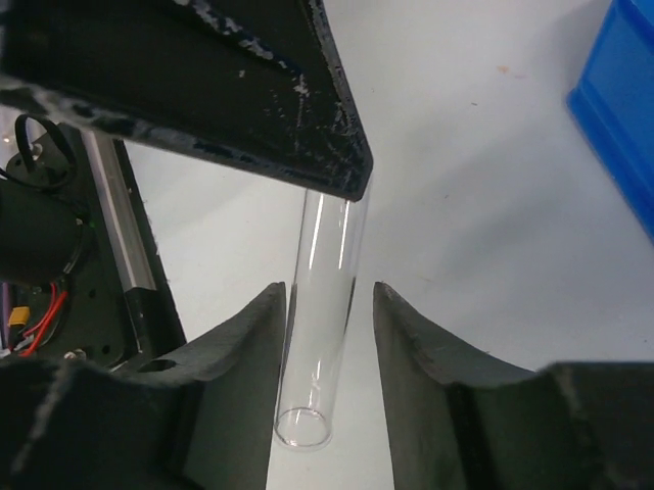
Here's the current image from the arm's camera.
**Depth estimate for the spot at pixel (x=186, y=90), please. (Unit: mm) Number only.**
69

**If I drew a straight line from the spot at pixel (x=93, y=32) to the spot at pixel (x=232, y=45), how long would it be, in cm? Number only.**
2.6

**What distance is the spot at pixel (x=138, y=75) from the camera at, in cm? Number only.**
6.2

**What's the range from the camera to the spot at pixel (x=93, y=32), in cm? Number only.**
5.6

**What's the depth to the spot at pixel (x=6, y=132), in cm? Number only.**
33.7

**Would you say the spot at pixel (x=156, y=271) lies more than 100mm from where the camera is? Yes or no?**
Yes.

